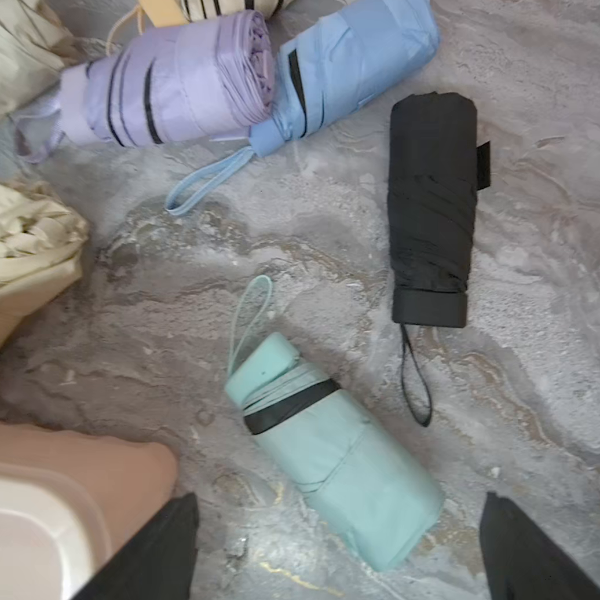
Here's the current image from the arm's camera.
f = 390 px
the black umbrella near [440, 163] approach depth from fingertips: 0.22 metres.
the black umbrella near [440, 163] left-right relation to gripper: Right.
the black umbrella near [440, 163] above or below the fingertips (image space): Above.
